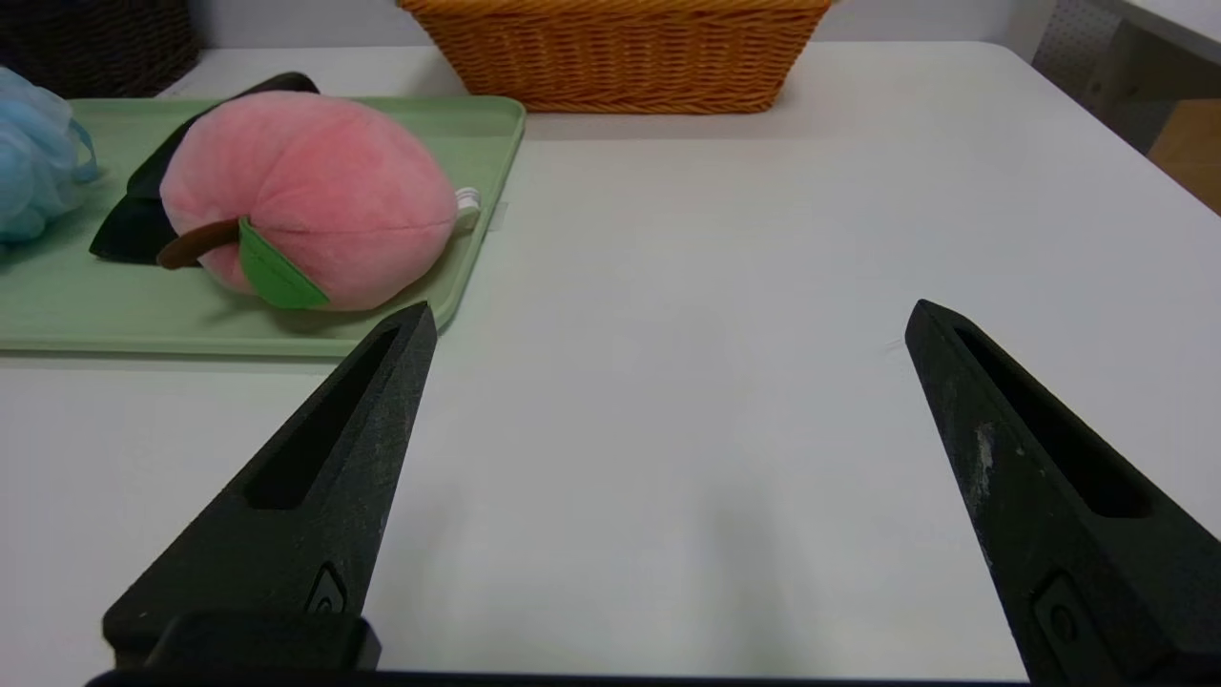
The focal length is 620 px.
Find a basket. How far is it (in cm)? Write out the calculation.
Position in the image: (578, 55)
Endpoints: (445, 56), (796, 56)
Apparent size = 796 − 445 = 351 px
Actual size ≈ 23.5 cm
Distance from the camera = focal length × actual size / apparent size = 620 × 23.5 / 351 = 41.5 cm
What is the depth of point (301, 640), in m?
0.055
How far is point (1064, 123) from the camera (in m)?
0.417
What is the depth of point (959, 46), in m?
0.531
